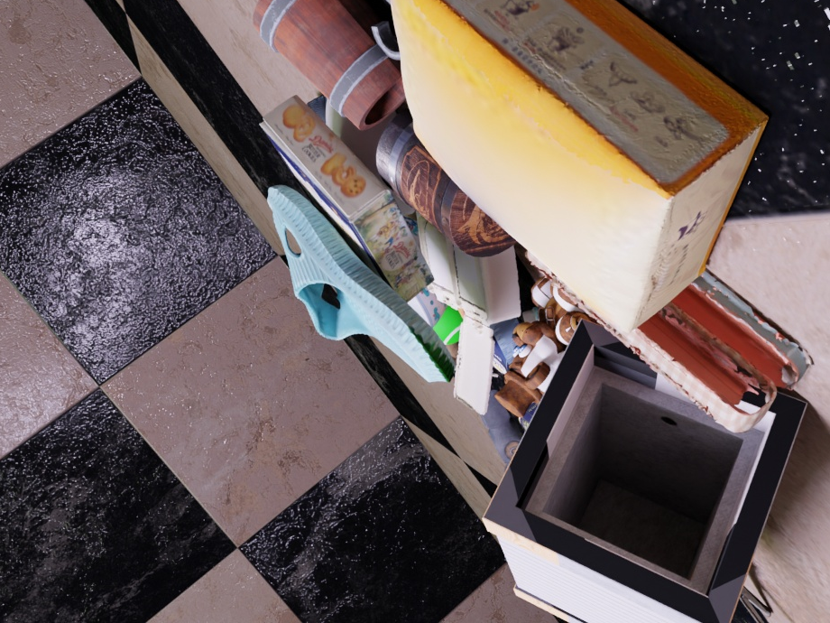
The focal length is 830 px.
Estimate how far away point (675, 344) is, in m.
0.471
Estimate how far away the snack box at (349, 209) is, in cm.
71.3
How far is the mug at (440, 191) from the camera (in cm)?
59.7
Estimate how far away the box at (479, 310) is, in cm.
75.6
